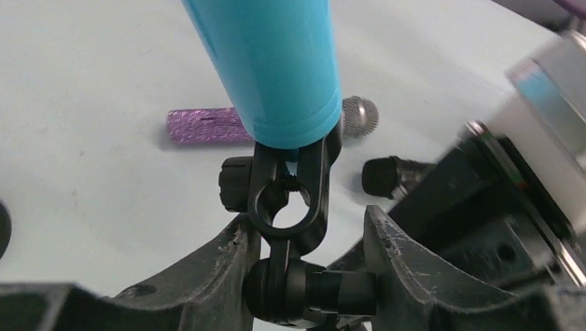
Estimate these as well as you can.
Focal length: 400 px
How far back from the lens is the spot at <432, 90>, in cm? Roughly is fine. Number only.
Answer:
55
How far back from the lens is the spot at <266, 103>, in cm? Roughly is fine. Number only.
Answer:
11
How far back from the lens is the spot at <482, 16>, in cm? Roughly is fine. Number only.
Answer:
63
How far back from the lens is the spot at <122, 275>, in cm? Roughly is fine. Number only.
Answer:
39
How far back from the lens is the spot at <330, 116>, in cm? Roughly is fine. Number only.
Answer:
12
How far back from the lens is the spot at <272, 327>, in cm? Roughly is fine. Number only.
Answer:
38
